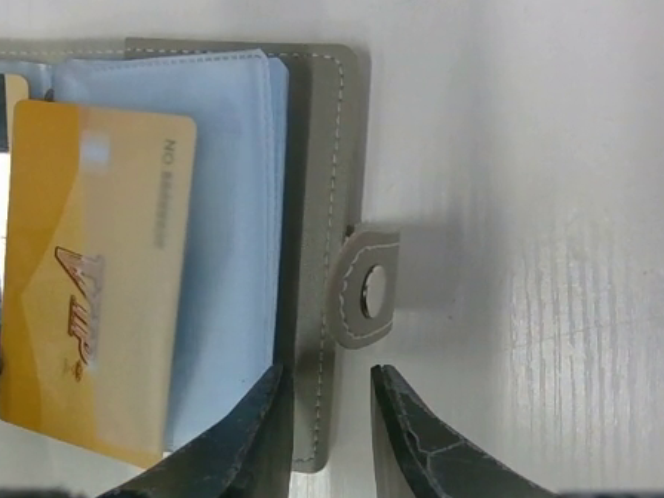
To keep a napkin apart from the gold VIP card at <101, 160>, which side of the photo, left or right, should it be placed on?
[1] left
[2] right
2

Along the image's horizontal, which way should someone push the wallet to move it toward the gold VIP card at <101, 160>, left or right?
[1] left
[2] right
1

